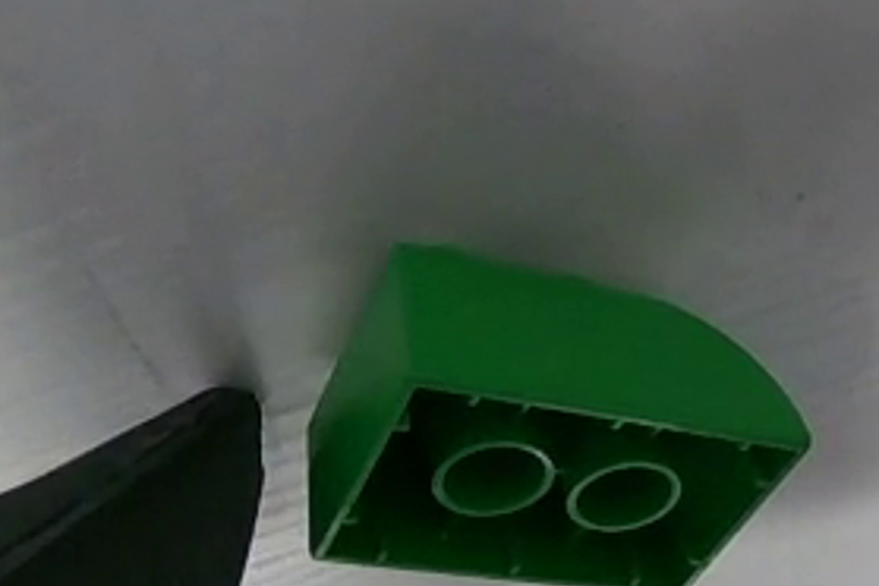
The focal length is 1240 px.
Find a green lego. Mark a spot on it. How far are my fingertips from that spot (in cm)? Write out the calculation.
Where the fingertips would meet: at (571, 419), depth ≈ 14.9 cm
Green lego: at (537, 426), depth ≈ 13.1 cm
Forward = object depth − fingertip depth = 13.1 − 14.9 = -1.8 cm
Right of the fingertips ≈ -0.3 cm
Down from the fingertips ≈ -0.1 cm
Distance = √(forward² + right² + down²) = √((-1.8)² + (-0.3)² + (-0.1)²) = 1.8 cm
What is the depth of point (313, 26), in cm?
11.4
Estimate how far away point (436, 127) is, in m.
0.125
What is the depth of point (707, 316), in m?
0.152
